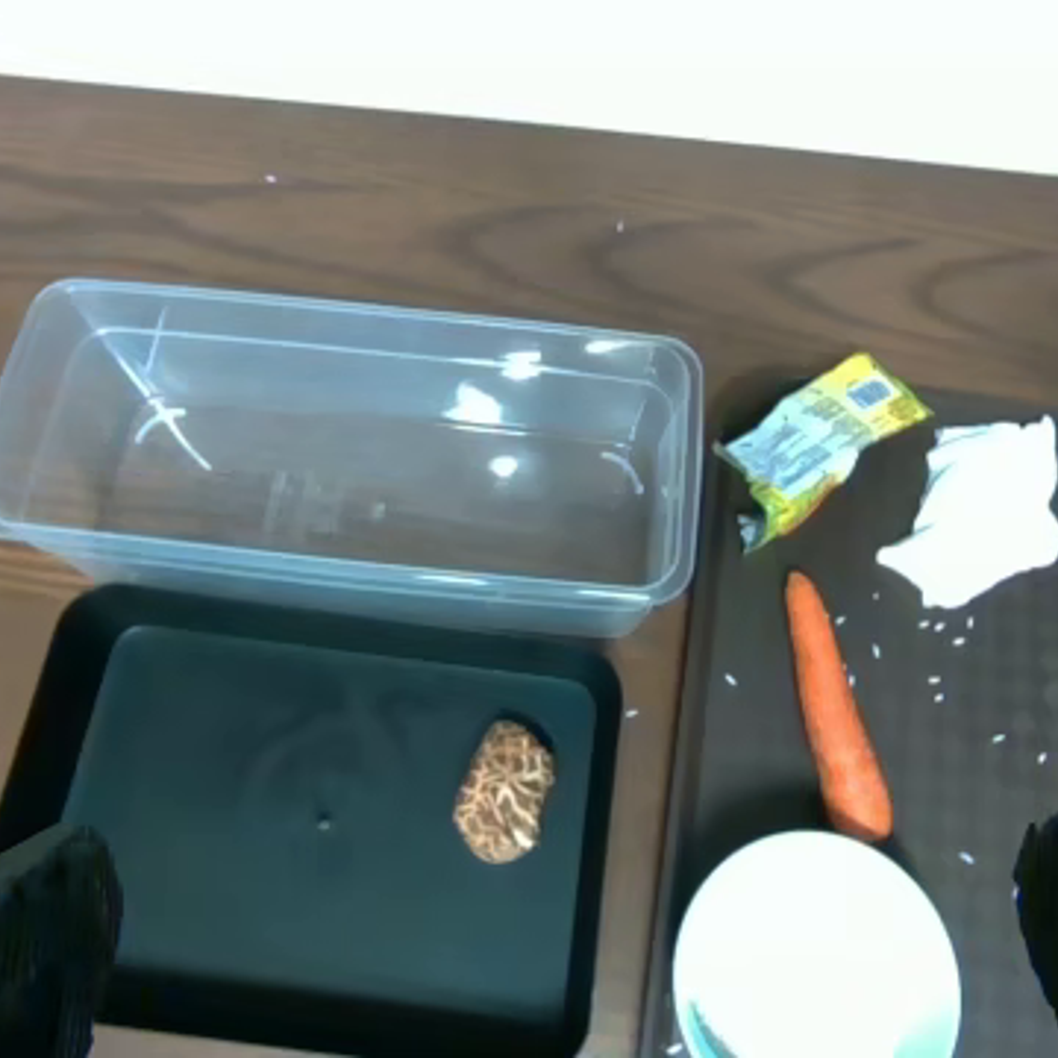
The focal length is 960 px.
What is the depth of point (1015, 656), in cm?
49.7
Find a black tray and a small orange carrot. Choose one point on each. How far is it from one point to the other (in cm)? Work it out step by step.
Black tray: at (248, 736), depth ≈ 46.8 cm
Small orange carrot: at (853, 789), depth ≈ 44.6 cm
Difference across the image ≈ 29.1 cm
Depth difference = 46.8 - 44.6 = 2.2 cm
Straight-line distance = √(difference across the image² + depth difference²) = √(29.1² + 2.2²) = 29.2 cm
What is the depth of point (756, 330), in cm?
57.1
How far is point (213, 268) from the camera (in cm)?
57.5
